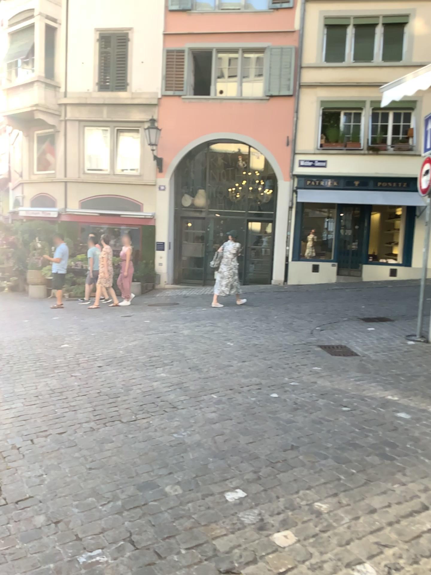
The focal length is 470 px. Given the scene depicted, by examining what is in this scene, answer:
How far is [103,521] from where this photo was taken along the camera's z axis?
2.27m

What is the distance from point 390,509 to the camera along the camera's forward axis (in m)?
2.31

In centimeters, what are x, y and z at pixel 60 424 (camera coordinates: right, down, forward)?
(-116, 108, 357)

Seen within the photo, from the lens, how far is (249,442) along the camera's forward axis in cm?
317

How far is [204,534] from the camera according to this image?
2.14 meters

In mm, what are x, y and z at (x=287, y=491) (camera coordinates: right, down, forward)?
(384, 1113, 2504)

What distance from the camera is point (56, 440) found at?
3.28m

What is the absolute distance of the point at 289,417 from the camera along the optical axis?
3637mm

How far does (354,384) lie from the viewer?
4535 millimetres

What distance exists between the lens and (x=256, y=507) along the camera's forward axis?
2350mm

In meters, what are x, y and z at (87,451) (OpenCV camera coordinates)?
(-0.83, 1.11, 3.08)

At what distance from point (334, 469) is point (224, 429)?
0.90m

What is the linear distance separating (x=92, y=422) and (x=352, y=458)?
1.91m

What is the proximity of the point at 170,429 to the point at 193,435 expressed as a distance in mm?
220

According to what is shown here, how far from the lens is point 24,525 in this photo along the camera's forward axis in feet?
7.40
